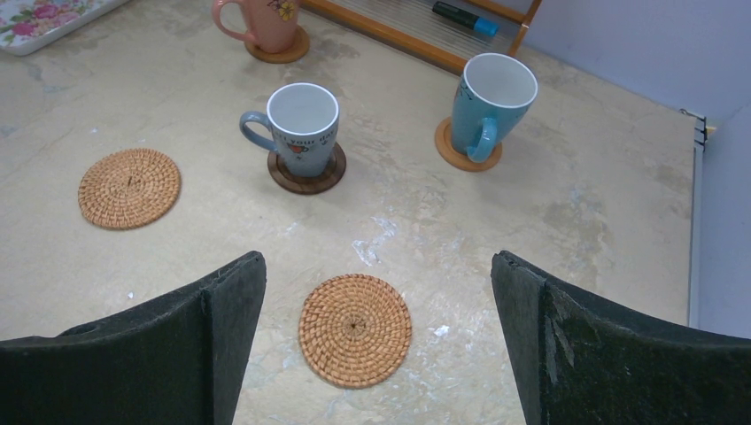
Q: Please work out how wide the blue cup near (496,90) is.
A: Roughly 7.3 centimeters.
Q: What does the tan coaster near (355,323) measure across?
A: Roughly 10.6 centimeters.
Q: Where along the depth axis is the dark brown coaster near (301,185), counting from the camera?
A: Roughly 42.9 centimeters.
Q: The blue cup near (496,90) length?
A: Roughly 11.9 centimeters.
